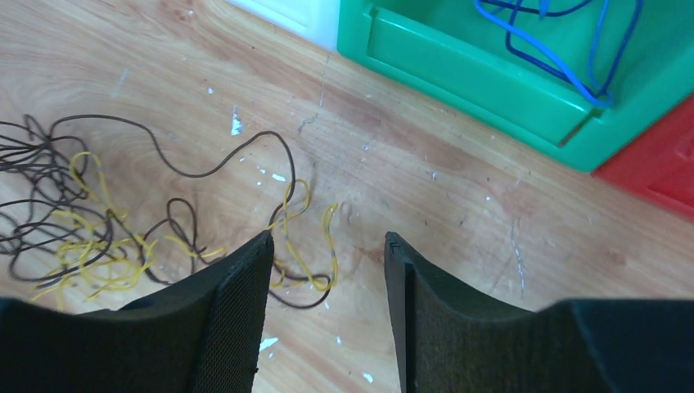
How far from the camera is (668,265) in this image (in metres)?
0.16

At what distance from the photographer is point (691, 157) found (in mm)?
117

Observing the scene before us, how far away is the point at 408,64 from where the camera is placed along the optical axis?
0.15 meters

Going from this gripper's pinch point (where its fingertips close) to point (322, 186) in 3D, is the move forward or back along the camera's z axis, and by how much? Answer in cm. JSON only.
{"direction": "forward", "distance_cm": 5.2}

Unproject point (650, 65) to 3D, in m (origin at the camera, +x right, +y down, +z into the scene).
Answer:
(0.099, -0.042, 0.113)

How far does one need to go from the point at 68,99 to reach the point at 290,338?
226mm

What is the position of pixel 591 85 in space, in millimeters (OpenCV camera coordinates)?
(111, -49, 157)

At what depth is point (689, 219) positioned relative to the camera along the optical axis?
134 mm

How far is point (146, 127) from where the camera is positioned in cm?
23.0

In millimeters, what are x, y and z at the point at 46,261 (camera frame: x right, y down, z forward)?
(-221, 50, 259)

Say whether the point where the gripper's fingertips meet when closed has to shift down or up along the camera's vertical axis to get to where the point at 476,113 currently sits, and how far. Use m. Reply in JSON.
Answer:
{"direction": "up", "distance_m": 0.054}

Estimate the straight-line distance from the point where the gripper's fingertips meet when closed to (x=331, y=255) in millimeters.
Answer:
55

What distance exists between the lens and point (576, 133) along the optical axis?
0.430 ft

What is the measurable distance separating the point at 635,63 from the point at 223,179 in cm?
20.5

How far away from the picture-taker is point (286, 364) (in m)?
0.21

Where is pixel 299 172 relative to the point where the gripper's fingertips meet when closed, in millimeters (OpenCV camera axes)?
(-19, -32, 55)

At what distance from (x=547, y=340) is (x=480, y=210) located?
0.485 feet

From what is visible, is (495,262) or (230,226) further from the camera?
(230,226)

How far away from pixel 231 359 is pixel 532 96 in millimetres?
136

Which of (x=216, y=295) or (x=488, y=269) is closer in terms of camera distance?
(x=216, y=295)

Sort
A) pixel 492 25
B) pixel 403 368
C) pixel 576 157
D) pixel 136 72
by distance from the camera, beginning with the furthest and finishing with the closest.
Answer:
pixel 136 72
pixel 492 25
pixel 576 157
pixel 403 368

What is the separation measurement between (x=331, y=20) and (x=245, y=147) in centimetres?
9.3

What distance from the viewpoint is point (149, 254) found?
23.4 cm

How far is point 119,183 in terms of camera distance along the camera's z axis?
9.38 inches

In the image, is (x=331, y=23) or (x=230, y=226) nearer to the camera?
(x=331, y=23)

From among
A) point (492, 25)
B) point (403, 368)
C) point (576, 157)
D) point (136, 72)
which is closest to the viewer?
point (403, 368)

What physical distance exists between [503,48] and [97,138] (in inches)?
10.21
